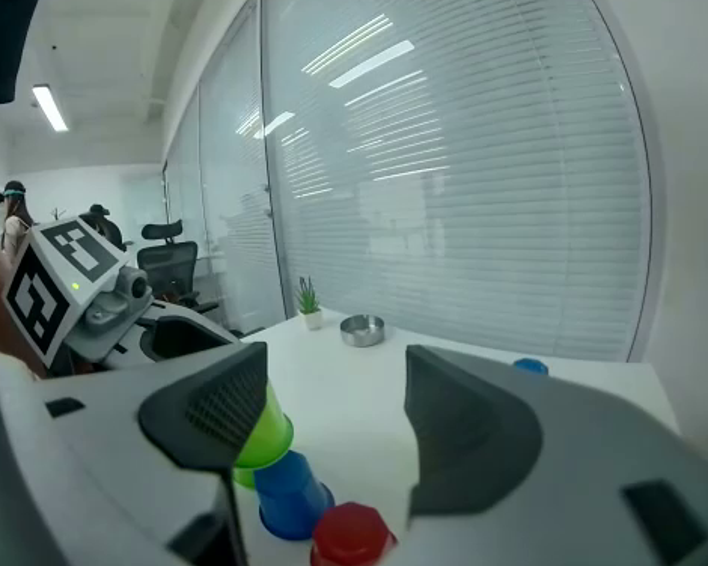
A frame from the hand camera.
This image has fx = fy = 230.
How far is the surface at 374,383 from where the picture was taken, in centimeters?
about 37.0 cm
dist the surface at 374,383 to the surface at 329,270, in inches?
about 16.6 in
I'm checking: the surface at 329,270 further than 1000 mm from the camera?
no
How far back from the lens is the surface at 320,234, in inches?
about 27.6 in
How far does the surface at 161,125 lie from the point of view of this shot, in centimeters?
about 255.7 cm
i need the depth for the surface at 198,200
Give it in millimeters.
about 1510 mm
